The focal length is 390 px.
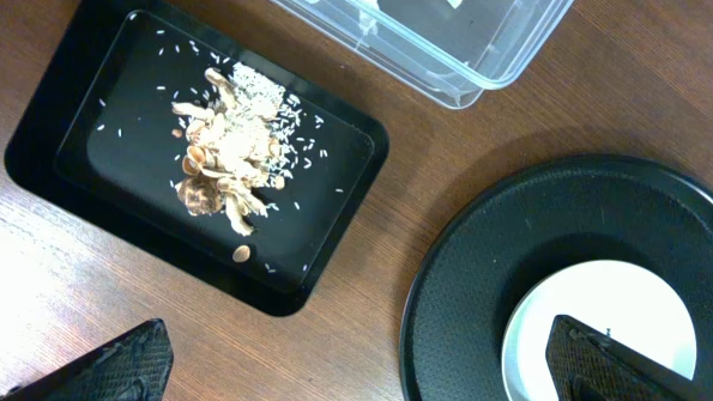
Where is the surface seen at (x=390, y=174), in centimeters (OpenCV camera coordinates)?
(3.2, -2.5, 36.8)

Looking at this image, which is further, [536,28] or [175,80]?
[175,80]

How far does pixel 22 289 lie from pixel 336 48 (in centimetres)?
36.9

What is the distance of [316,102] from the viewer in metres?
0.357

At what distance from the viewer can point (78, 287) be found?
0.368 m

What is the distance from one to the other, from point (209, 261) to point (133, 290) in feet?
0.260

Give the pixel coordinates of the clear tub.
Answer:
(458, 56)

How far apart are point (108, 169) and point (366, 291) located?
26.5 cm

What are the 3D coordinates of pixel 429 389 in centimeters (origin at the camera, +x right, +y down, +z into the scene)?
(7.2, 18.7, 38.0)

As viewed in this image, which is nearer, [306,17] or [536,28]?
[536,28]

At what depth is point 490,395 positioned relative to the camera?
381mm

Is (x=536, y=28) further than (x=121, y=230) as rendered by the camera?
No

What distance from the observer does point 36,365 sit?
37.1cm

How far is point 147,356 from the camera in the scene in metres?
0.085

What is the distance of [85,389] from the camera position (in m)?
0.067

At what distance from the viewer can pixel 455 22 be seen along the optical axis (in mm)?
359

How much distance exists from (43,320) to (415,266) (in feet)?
1.166

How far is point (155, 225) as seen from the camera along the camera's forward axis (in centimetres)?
36.4
